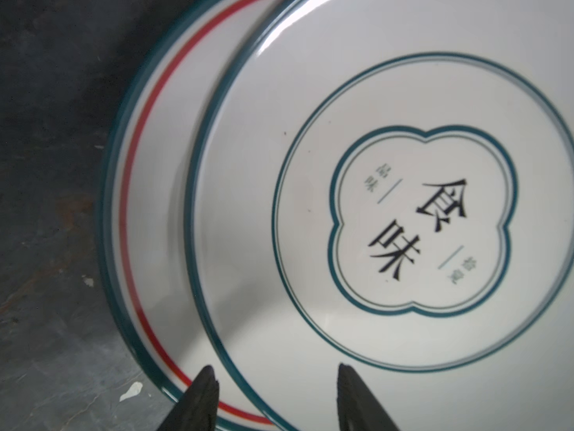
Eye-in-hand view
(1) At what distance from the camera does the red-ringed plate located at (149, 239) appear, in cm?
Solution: approximately 9.8 cm
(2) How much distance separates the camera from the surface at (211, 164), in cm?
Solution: approximately 10.4 cm
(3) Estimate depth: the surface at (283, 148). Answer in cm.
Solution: approximately 11.0 cm
